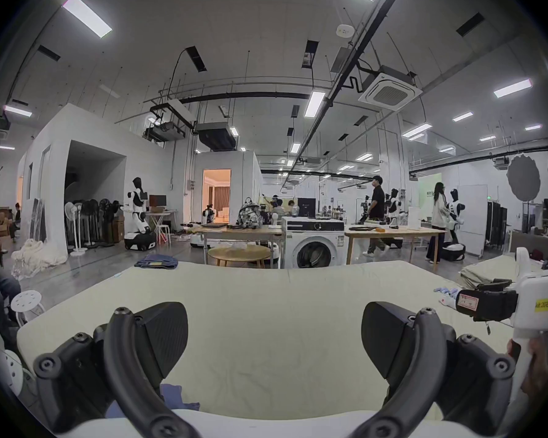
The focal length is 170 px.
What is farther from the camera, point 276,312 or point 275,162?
point 275,162

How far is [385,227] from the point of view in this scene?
1.95 meters

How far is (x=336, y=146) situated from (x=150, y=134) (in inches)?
358.09

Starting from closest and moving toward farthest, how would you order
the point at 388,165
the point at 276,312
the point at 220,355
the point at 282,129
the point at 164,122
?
the point at 220,355
the point at 276,312
the point at 164,122
the point at 388,165
the point at 282,129

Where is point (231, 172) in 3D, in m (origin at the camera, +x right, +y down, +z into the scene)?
(-1.632, -1.786, 6.451)

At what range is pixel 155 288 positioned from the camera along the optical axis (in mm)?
667

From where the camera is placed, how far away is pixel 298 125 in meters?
8.20

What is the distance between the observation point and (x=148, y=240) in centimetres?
303.6

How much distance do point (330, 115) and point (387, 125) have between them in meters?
2.60

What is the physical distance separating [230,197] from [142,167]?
338.0 centimetres

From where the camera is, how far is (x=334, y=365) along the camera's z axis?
34.9 cm

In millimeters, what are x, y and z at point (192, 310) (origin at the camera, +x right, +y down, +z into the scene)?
(-315, 356, 574)

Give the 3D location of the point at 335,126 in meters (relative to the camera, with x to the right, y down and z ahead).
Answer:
(3.188, -4.776, 7.855)

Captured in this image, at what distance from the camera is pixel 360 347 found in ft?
1.32

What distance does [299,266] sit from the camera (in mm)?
1695

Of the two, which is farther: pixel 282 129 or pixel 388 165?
pixel 282 129

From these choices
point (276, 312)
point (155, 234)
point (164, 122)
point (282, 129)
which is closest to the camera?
point (276, 312)

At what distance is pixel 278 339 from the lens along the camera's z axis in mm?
467

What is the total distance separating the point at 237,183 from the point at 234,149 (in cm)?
147.7

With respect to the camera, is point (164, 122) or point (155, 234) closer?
point (155, 234)

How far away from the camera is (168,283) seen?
0.75m

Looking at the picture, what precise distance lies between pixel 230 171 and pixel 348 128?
6486mm

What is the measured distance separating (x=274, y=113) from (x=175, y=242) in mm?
6696
